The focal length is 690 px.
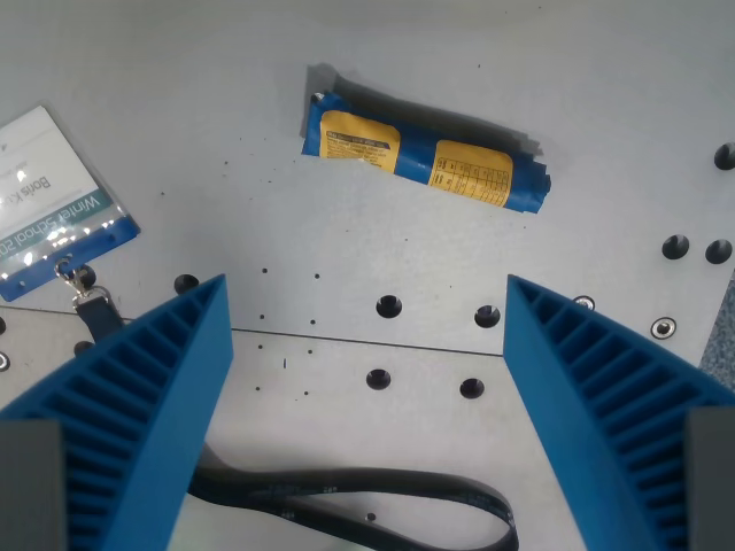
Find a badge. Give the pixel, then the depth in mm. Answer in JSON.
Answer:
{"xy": [52, 201], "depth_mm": 460}

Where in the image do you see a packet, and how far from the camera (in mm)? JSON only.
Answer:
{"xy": [425, 157], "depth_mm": 414}

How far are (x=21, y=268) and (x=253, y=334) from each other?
0.535 feet

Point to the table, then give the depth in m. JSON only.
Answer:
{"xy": [597, 92], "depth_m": 0.430}

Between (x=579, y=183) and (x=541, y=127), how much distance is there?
46 millimetres

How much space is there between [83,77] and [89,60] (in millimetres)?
11

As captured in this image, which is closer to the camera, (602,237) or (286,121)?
(286,121)

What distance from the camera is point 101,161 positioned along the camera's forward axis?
0.448 metres

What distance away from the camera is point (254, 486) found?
55.6 centimetres

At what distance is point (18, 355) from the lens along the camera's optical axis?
1.680 feet

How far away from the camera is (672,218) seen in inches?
18.41

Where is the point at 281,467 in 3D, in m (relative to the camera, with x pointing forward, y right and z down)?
(0.557, -0.072, 0.148)

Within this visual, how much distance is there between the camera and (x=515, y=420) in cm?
53.9

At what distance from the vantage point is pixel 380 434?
0.544 metres

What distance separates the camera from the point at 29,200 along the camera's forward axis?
0.459 m

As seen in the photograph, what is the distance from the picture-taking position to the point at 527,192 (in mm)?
425

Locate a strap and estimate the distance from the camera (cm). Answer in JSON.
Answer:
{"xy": [368, 480], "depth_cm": 55.7}

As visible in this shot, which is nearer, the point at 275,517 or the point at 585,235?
the point at 585,235

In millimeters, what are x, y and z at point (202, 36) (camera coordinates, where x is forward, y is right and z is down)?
(415, -100, -147)

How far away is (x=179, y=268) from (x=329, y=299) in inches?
4.15

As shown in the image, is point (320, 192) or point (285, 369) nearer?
point (320, 192)
